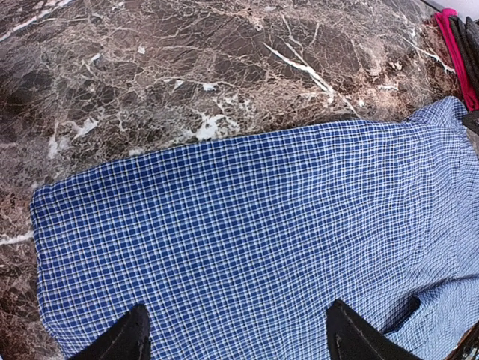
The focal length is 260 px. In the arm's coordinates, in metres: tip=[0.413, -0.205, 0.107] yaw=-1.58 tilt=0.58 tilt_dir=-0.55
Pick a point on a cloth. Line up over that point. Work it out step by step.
Cloth: at (238, 235)
Going straight down, the gripper lands at: (199, 266)
Gap right in the image ≈ 0.029 m
Gap up in the image ≈ 0.020 m
Image right, in the arm's axes = (cos(yaw), sin(yaw)) = (cos(-1.58), sin(-1.58)) = (-0.009, -1.000)
Image up, in the arm's axes = (-sin(yaw), cos(yaw)) = (1.000, -0.009)
Move = gap right * image right + gap up * image up = 0.029 * (-0.009, -1.000) + 0.020 * (1.000, -0.009) = (0.020, -0.029) m
Target = tip + move = (0.413, -0.205) + (0.020, -0.029) = (0.433, -0.234) m
Length of the move = sqrt(0.020^2 + (-0.029)^2) = 0.035 m
Lined up before moving (within 0.02 m)? 0.035 >= 0.02, so no
